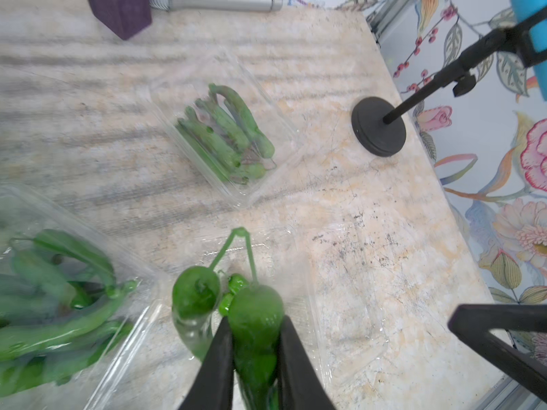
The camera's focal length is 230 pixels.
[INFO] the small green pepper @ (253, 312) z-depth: 82 mm
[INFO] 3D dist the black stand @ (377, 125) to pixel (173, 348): 441 mm
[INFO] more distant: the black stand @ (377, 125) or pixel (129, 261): the black stand @ (377, 125)
